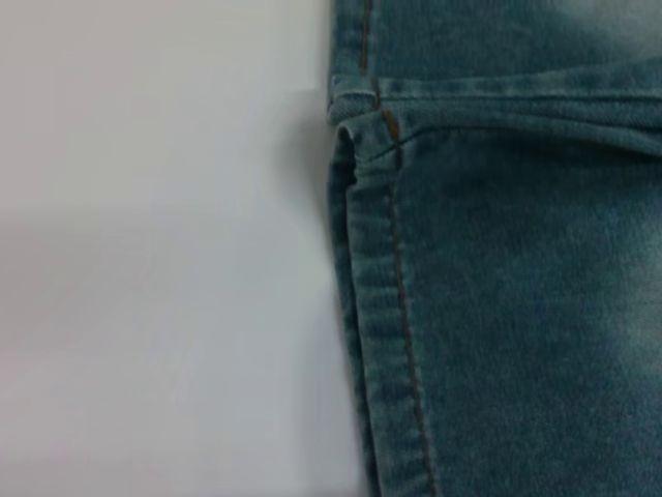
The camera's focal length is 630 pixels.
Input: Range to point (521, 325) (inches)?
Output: 8.5 inches
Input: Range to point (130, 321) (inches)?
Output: 8.9 inches
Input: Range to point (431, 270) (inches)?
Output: 8.7 inches
